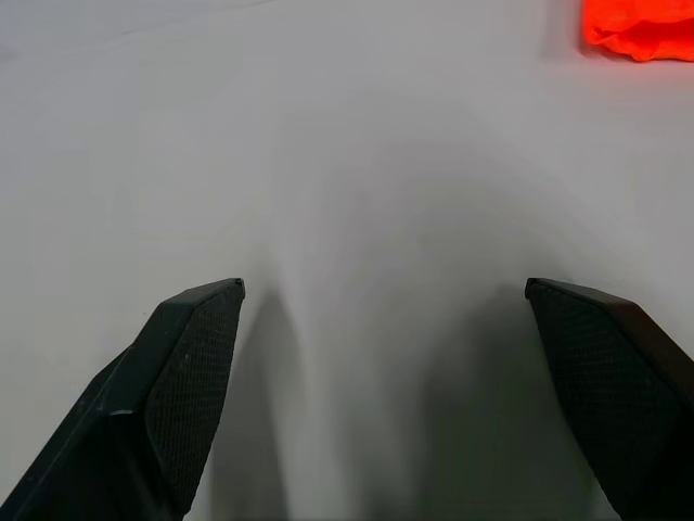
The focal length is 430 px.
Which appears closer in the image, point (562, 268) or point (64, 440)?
point (64, 440)

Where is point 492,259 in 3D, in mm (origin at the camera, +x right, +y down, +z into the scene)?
(37, -1, 110)

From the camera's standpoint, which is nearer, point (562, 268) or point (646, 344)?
point (646, 344)

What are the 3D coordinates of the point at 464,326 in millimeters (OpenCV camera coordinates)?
(28, 15, 102)

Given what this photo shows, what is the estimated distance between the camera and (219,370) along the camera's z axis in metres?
0.084

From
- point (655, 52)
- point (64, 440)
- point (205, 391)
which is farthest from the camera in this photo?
point (655, 52)

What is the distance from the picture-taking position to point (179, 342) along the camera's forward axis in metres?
0.066

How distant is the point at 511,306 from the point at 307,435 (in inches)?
2.21

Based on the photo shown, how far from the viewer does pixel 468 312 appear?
0.104 meters

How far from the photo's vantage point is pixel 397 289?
0.361ft

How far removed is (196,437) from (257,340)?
39 mm

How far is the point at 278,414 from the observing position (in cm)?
9.8

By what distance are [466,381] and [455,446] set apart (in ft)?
0.046

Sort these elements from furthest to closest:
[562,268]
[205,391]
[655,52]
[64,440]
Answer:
[655,52] → [562,268] → [205,391] → [64,440]

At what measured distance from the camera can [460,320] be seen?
0.338 ft

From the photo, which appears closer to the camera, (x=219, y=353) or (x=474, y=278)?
(x=219, y=353)

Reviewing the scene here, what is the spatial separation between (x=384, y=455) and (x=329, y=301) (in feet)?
0.130

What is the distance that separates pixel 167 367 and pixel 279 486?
0.042 metres

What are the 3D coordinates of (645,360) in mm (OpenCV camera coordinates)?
(44, 14, 62)

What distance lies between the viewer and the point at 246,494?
0.088m

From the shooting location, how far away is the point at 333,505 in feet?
0.281

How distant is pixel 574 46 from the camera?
0.546ft

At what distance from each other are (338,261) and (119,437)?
7.1cm
